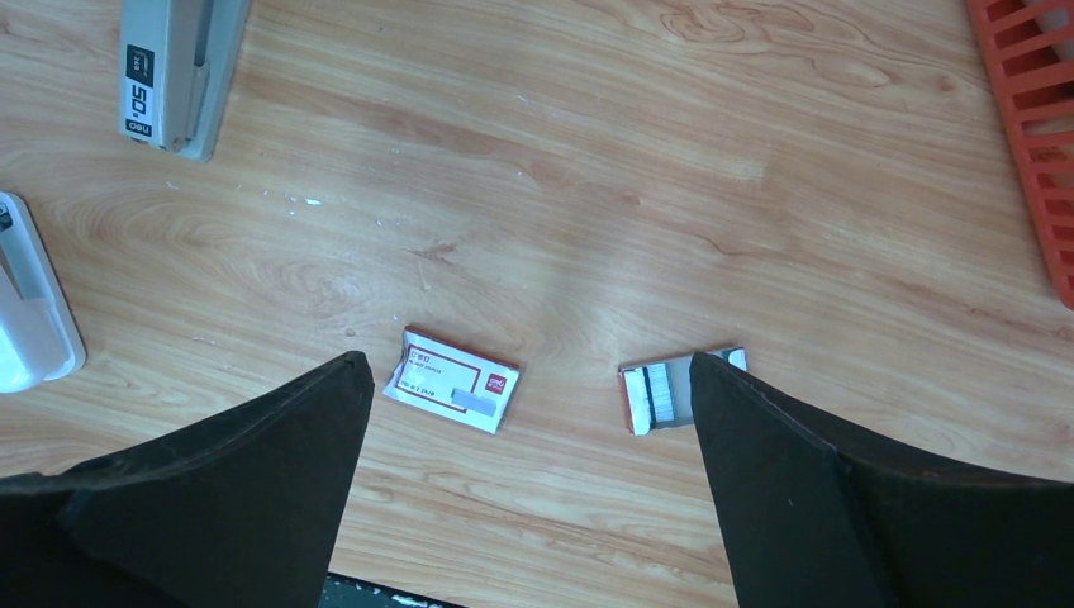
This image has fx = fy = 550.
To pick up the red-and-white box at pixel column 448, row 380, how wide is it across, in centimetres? About 3.8 centimetres.
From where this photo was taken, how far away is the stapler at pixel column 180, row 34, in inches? About 10.1 inches.
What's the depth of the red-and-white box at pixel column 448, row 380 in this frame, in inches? About 11.8 inches.
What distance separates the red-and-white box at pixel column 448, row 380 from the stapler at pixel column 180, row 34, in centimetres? About 21.4 centimetres.
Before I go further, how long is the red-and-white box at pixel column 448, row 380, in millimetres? About 63 millimetres.
